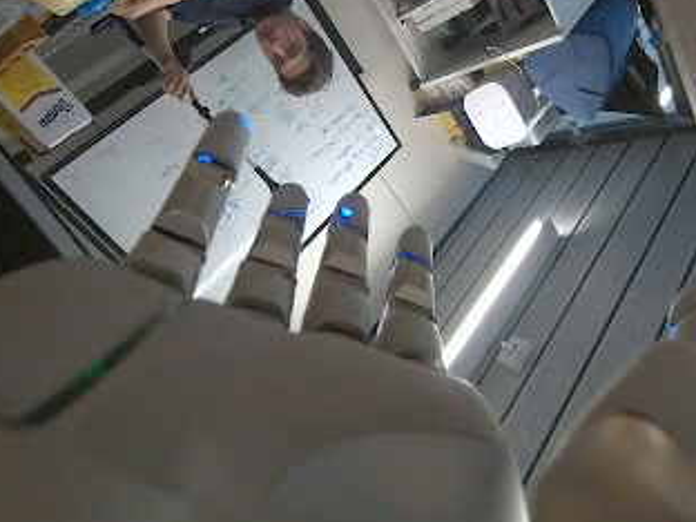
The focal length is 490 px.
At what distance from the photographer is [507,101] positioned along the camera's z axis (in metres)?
1.932

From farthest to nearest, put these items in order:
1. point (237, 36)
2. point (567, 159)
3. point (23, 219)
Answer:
point (567, 159)
point (237, 36)
point (23, 219)

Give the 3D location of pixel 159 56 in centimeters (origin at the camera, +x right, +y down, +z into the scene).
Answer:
(-54.6, -57.1, 157.1)

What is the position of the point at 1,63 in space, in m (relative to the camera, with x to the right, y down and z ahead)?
(-0.450, -0.248, 0.740)

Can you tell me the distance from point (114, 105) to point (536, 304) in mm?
1699

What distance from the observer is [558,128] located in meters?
2.499

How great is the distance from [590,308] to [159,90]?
5.659ft

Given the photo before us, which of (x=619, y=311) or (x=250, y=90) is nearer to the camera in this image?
(x=619, y=311)

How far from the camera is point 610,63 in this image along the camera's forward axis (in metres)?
1.712

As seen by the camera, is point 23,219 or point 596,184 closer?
point 23,219

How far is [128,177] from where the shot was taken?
1.857 m

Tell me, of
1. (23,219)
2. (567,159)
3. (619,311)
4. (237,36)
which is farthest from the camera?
(567,159)

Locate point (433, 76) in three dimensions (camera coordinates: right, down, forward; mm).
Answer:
(419, -819, 2279)

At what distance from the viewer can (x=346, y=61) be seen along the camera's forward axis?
2.099 metres

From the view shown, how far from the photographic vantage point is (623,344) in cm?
157.6

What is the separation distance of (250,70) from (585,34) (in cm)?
128.2

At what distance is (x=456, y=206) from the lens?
272.9cm

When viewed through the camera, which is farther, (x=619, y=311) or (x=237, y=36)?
(x=237, y=36)

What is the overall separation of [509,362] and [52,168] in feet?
5.509

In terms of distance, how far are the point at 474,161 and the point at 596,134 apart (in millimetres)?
671

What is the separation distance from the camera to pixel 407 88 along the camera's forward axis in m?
2.494

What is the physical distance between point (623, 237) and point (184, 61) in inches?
71.12

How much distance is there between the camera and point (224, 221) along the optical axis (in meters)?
2.013
